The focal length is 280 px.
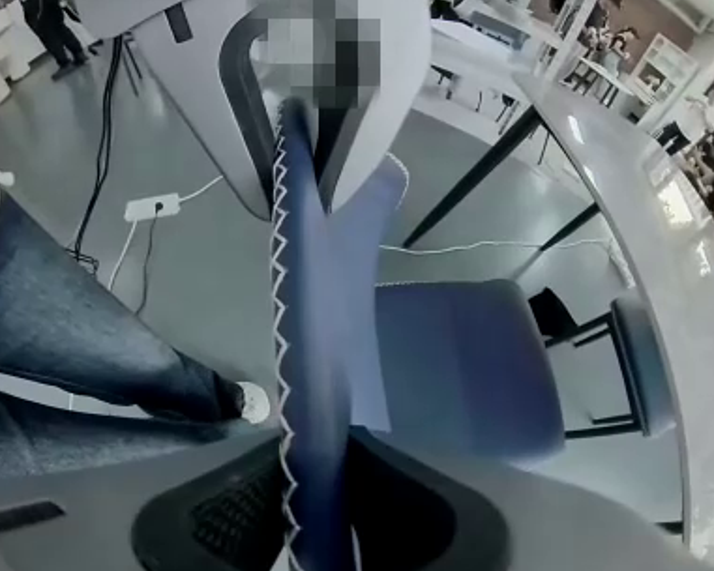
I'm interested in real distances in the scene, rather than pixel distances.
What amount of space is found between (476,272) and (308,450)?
1.247m

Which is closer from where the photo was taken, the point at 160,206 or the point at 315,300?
the point at 315,300

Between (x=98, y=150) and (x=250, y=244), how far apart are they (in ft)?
3.908

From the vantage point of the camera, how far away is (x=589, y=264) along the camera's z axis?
4.510 ft

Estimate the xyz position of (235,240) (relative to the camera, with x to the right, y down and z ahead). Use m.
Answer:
(-0.484, -0.182, 1.058)

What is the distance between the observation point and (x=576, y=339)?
43.87 inches

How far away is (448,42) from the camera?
1.747 meters

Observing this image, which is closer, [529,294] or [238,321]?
[238,321]

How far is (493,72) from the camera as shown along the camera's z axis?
1.573 meters

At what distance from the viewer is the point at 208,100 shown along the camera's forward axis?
8.2 centimetres

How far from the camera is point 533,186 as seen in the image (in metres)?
1.582

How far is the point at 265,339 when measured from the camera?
931 mm

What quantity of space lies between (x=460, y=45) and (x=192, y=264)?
2390 millimetres

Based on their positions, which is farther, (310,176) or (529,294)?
(529,294)

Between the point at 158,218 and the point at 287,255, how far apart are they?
1263 mm

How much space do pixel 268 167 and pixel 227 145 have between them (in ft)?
0.066

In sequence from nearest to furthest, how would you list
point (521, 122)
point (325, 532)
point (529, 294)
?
point (325, 532), point (521, 122), point (529, 294)

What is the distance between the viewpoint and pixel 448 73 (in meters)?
1.978

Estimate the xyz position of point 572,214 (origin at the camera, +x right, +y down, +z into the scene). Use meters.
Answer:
(1.364, -0.449, 1.548)

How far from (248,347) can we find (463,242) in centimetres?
101.8

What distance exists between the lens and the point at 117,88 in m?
1.405

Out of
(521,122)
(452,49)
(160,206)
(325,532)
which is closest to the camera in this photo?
(325,532)

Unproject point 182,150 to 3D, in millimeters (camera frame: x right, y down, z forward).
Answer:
(-875, -697, 1207)
